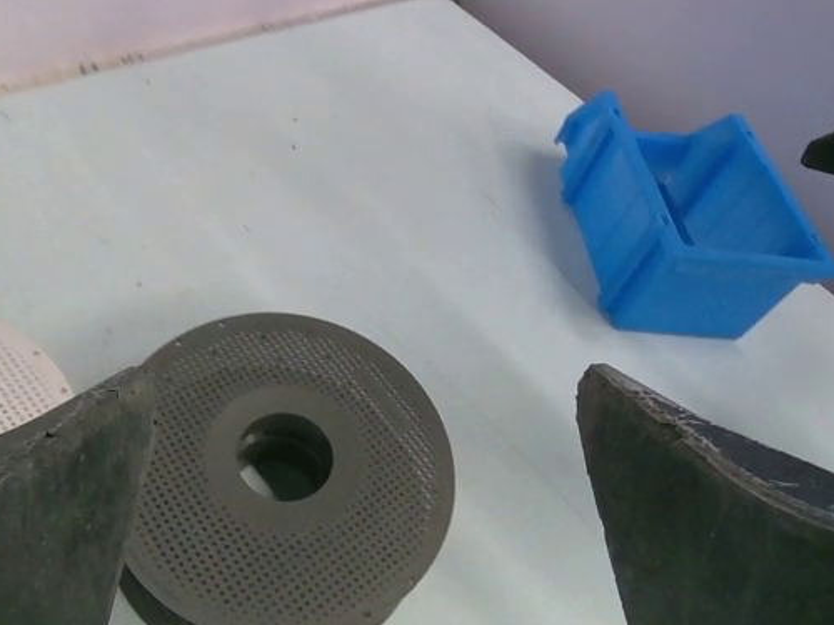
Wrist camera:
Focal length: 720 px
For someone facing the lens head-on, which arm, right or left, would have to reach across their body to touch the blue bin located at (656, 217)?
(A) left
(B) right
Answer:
(B) right
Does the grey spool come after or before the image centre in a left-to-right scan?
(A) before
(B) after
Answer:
(A) before
